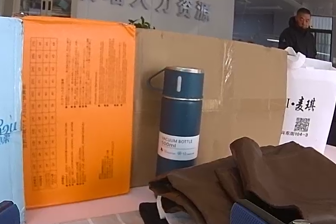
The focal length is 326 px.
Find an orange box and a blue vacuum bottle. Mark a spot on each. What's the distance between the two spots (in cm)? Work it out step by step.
Orange box: at (77, 112), depth ≈ 48.0 cm
Blue vacuum bottle: at (179, 119), depth ≈ 49.1 cm
Offset across the image ≈ 15.4 cm
Depth offset = 49.1 - 48.0 = 1.1 cm
Total distance = sqrt(offset across the image^2 + depth offset^2) = sqrt(15.4^2 + 1.1^2) = 15.4 cm
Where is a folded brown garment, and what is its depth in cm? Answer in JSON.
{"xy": [290, 186], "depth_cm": 33.7}
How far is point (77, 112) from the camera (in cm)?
48.0
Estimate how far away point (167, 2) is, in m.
5.083
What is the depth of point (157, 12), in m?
5.017
